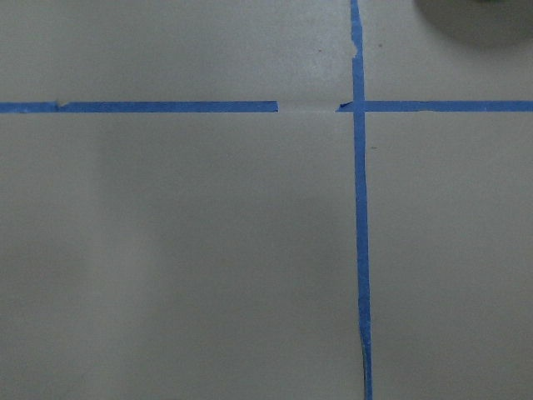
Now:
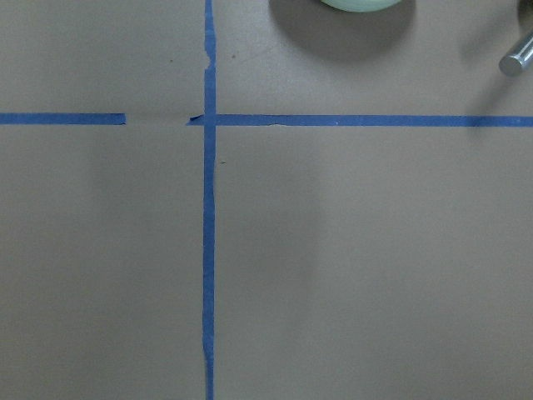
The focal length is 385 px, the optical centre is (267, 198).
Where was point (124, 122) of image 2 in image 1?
[276, 110]
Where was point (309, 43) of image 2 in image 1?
[454, 31]
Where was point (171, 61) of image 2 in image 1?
[320, 50]
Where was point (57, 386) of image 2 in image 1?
[216, 368]
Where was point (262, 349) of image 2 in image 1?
[419, 336]
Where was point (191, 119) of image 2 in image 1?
[340, 106]
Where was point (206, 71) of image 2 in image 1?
[353, 59]
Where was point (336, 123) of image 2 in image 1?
[484, 109]
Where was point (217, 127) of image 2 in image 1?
[366, 113]
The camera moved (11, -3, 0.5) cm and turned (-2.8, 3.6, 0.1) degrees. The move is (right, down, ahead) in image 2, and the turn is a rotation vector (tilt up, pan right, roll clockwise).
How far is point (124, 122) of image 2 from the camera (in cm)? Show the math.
Match in image 1: (276, 110)
Lens distortion: small
Corrected for the turn = (276, 110) rotated by (2.8, -3.6, -0.1) degrees = (252, 90)
Shift in x = 252 - 124 = 128 px
Pixels from centre = 252 - 267 = -15 px
Depth = (focal length × move right - pixels from centre × move ahead) / shift = (385 × 11 - (-15) × 0.5) / 128 = (4235 - (-7.5)) / 128 = 4242.5 / 128 = 33.1 cm
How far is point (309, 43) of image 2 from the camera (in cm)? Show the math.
Match in image 1: (454, 31)
Lens distortion: small
Corrected for the turn = (454, 31) rotated by (2.8, -3.6, -0.1) degrees = (428, 13)
Shift in x = 428 - 309 = 119 px
Pixels from centre = 428 - 267 = 161 px
Depth = (focal length × move right - pixels from centre × move ahead) / shift = (385 × 11 - 161 × 0.5) / 119 = (4235 - 80.5) / 119 = 4154.5 / 119 = 34.9 cm
